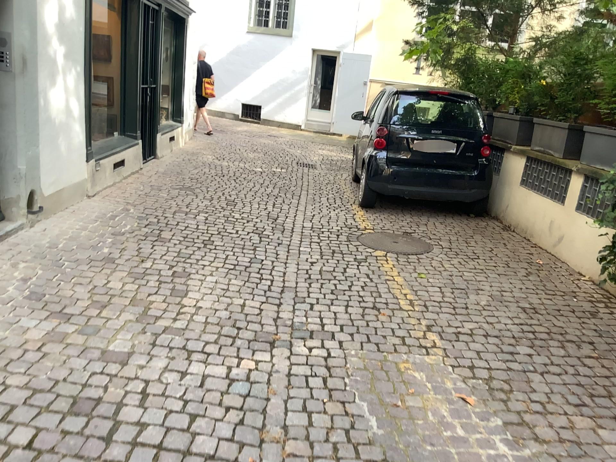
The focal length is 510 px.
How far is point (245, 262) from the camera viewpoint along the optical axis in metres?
4.06

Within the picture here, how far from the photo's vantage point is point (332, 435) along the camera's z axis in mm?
2150

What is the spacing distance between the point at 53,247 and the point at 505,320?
325 cm

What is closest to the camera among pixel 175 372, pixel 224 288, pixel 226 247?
pixel 175 372

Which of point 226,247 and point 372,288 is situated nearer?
point 372,288

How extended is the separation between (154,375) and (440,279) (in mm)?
2514

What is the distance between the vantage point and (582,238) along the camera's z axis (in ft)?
15.4

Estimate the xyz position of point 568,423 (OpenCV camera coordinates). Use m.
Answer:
(1.23, 0.89, 2.38)

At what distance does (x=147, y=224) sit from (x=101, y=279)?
1352 millimetres

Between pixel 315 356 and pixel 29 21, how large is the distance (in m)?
3.15

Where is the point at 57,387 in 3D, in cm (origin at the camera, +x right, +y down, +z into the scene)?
(-106, 67, 220)

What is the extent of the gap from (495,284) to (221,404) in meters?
2.68

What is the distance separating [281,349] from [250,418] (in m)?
0.64

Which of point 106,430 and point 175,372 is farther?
point 175,372

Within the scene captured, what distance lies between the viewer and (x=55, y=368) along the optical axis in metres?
2.34

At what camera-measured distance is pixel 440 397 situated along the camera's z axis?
249 cm

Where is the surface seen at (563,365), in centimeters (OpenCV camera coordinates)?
(147, 76, 289)

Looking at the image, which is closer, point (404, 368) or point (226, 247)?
point (404, 368)

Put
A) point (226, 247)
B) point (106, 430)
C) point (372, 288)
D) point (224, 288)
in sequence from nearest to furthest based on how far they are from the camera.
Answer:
point (106, 430)
point (224, 288)
point (372, 288)
point (226, 247)

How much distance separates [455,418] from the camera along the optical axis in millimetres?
2324

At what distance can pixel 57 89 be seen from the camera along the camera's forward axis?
4328mm

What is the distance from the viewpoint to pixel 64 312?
9.37 feet

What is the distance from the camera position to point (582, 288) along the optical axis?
4180mm
